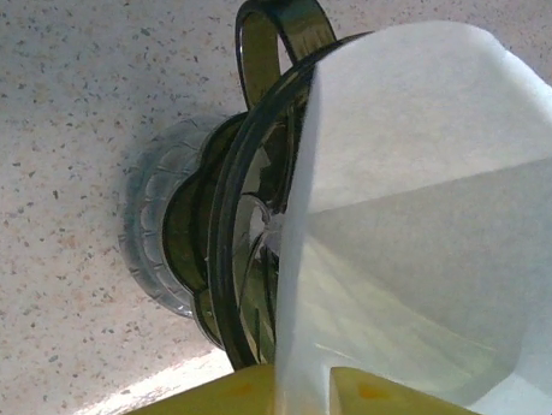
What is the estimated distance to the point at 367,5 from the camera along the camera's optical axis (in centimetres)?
31.1

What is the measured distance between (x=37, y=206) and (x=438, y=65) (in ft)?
0.680

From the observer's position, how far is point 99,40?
0.803 ft

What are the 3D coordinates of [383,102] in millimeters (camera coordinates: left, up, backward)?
(-21, 21, -92)

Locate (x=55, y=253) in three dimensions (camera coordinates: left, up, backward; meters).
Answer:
(0.110, -0.023, -0.238)

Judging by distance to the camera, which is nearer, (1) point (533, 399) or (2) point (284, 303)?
(2) point (284, 303)

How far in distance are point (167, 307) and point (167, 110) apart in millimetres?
107

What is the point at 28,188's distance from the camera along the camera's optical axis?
0.233 meters

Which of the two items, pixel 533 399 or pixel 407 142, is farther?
pixel 533 399

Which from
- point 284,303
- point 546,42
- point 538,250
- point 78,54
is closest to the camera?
point 284,303

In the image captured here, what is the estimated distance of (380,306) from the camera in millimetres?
102

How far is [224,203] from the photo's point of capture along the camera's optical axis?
0.095 m

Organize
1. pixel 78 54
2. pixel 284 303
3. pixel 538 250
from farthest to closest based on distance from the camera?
pixel 78 54 > pixel 538 250 > pixel 284 303

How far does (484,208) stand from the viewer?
0.354 ft

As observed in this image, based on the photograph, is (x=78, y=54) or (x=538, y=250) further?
(x=78, y=54)

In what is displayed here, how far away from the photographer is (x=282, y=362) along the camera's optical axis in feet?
0.291

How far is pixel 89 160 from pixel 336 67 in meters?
0.189

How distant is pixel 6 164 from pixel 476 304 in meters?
0.218

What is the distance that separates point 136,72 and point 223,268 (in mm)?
189

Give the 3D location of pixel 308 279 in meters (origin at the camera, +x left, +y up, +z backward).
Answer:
(-0.007, -0.014, -0.094)

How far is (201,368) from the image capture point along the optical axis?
26.8 cm

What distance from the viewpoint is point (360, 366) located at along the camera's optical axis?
0.329 ft

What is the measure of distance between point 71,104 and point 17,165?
1.56 inches
